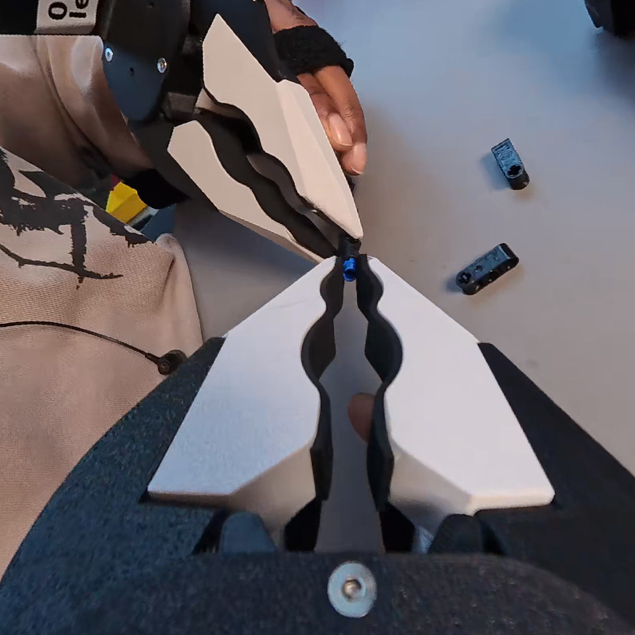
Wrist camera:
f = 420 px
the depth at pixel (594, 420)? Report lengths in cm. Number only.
11.8
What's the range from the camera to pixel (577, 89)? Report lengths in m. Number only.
0.155
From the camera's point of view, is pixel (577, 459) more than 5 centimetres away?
Yes
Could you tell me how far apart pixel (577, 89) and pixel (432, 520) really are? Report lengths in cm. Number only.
17.5
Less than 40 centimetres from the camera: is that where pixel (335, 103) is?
Yes
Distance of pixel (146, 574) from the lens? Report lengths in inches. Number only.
2.3
